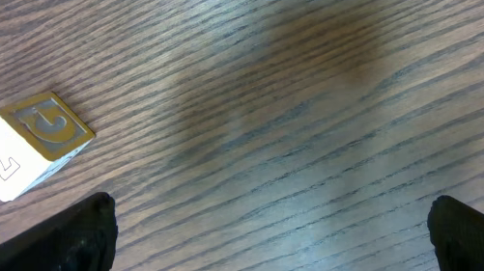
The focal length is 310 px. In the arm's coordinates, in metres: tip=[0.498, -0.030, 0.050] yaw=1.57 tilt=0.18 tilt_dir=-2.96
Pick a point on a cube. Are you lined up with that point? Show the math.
Cube: at (30, 136)
Going straight down, the gripper lands at: (284, 141)
Error right in the picture: about -0.100 m
Error up in the picture: about 0.010 m
Picture right, in the arm's axes = (cos(yaw), sin(yaw)) = (cos(1.57), sin(1.57)) = (0.001, 1.000)
Picture up, in the arm's axes = (-sin(yaw), cos(yaw)) = (-1.000, 0.001)
Move = error right * picture right + error up * picture up = -0.100 * (0.001, 1.000) + 0.010 * (-1.000, 0.001) = (-0.010, -0.100) m
Target = tip + move = (0.498, -0.030) + (-0.010, -0.100) = (0.488, -0.130) m
Length of the move = sqrt((-0.010)^2 + (-0.100)^2) = 0.100 m
Lined up (within 0.02 m)? 0.100 >= 0.02, so no
